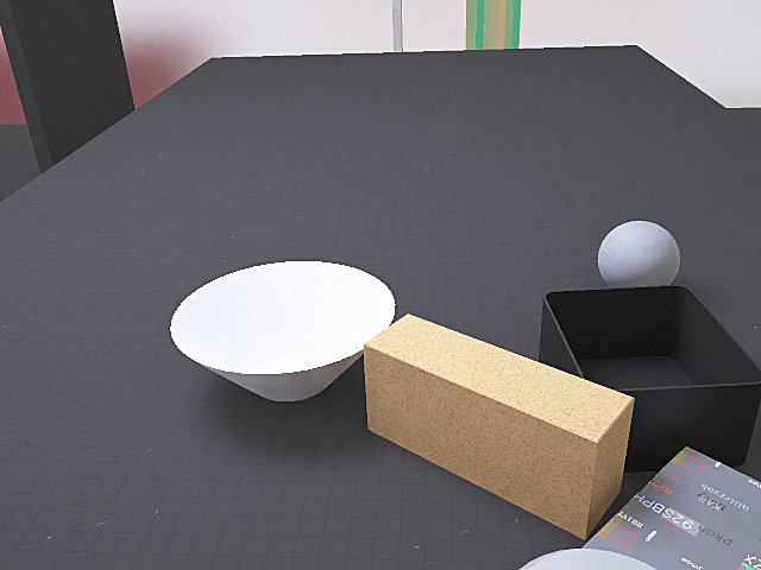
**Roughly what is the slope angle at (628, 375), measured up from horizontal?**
0°.

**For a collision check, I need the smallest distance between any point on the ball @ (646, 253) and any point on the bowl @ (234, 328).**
19.9 centimetres.

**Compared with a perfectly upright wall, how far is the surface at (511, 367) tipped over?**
90°.

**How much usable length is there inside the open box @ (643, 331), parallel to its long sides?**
11.9 centimetres.

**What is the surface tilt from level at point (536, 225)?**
0°.

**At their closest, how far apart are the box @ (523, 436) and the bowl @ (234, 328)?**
0.7 centimetres.

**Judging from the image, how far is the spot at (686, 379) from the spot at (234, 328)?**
33.7 centimetres.

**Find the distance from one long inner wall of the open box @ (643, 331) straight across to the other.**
10.3 centimetres.

